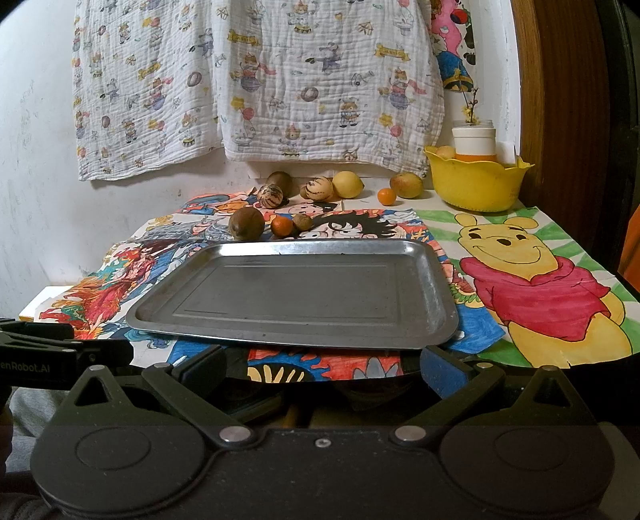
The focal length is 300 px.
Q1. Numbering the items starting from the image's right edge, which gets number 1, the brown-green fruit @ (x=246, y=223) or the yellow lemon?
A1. the yellow lemon

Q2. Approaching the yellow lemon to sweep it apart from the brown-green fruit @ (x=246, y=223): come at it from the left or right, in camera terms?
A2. left

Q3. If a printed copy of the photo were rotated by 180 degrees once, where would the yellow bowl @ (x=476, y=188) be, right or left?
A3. left

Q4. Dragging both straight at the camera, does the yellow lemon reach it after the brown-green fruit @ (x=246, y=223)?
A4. yes

